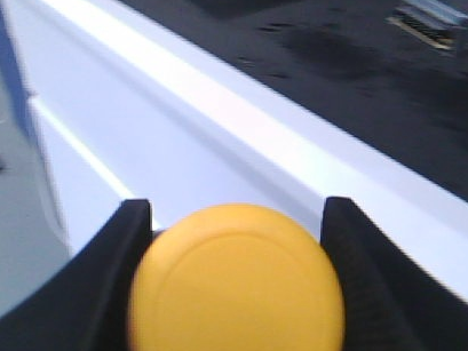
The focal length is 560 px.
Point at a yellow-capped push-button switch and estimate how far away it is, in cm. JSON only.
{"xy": [238, 303], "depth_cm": 9.5}
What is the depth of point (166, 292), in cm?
9.5
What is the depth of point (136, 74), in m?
0.539
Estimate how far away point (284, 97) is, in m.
0.476
